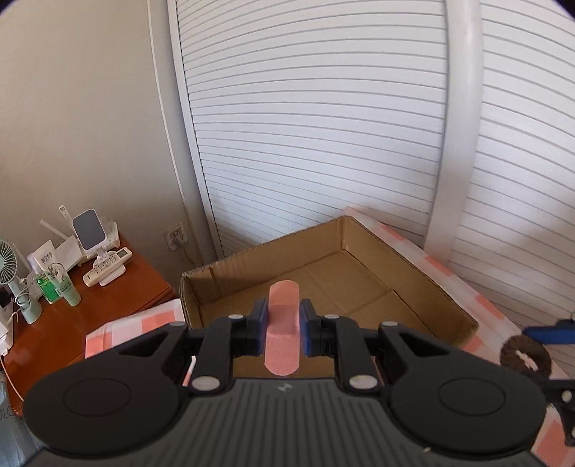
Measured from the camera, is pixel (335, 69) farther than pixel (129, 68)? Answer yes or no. no
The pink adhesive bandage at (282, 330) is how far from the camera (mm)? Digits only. 133
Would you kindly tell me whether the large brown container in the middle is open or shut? It is open at the top.
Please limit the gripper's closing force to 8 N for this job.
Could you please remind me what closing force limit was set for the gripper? The closing force limit is 8 N.
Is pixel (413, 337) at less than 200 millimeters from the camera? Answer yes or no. yes
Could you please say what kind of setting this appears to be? Indoors, by pale panels
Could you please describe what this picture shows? A black gripper is in front of a brown, box-like container, with a small pink oblong item near its tip, small bottles and other items to the left, and a dark item with white dots to the right.
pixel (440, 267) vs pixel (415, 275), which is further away pixel (440, 267)
